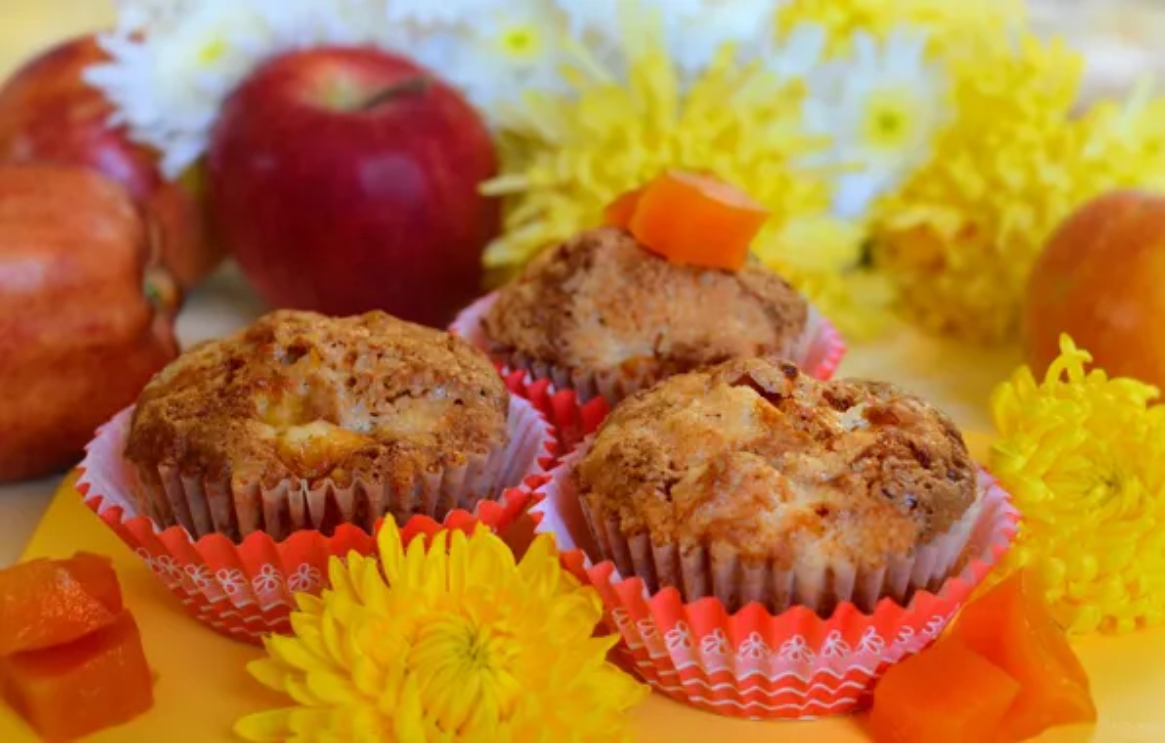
estimated depth of the muffin at pixel (778, 487):
32 cm.
object width the red apple at pixel (352, 184):
7 cm.
